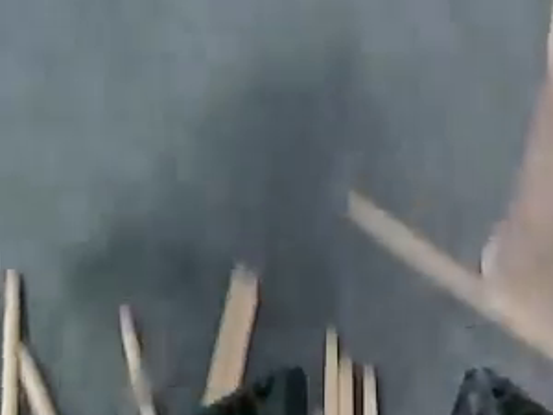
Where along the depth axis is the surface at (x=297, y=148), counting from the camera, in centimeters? Its depth is about 36.7 centimeters.
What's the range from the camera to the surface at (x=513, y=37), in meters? It's 0.381 meters away.
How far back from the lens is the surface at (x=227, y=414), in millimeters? The depth is 116 millimeters.
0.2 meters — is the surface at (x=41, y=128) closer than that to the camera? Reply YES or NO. NO
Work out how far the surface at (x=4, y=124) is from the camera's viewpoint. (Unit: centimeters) 39.0 centimeters from the camera.
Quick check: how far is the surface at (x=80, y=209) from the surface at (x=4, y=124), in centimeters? They're about 5.9 centimeters apart.
